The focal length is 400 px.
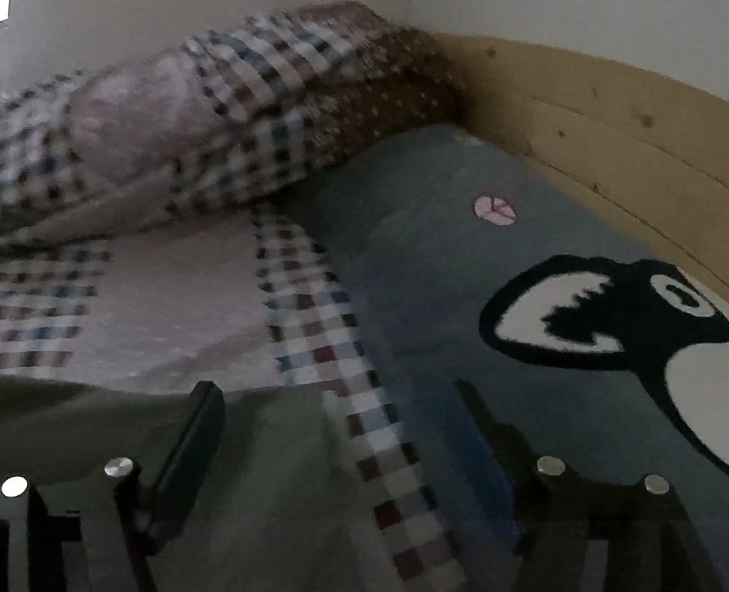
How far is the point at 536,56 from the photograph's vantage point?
52.4 cm

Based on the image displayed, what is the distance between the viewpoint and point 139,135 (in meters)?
0.483

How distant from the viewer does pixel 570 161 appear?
51.6 centimetres

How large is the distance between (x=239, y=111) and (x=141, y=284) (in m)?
0.293

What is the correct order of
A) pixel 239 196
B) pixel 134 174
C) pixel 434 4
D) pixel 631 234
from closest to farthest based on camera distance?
pixel 631 234
pixel 134 174
pixel 239 196
pixel 434 4

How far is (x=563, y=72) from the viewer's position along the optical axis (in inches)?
19.08

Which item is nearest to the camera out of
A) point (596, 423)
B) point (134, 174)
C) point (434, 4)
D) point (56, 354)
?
point (596, 423)

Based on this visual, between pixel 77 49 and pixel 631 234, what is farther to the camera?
pixel 77 49

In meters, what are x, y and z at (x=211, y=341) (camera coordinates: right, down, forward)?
(-0.174, 0.053, 0.426)

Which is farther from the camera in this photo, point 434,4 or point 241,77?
point 434,4

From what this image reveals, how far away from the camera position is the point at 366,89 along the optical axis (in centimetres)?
58.4

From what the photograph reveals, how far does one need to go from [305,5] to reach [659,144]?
2.996 ft

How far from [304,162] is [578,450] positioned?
0.575 m

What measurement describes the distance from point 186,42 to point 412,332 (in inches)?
28.61

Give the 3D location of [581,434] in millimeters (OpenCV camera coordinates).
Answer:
(137, 87, 210)

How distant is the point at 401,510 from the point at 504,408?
0.393 ft

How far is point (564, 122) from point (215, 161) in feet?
1.787

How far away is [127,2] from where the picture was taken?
65.4cm

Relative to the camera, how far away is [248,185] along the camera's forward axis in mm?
608

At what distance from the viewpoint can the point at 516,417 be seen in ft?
0.818

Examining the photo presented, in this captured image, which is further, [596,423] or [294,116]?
[294,116]

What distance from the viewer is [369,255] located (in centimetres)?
51.2

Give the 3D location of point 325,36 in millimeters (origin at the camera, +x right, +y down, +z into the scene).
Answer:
(-57, -422, 540)
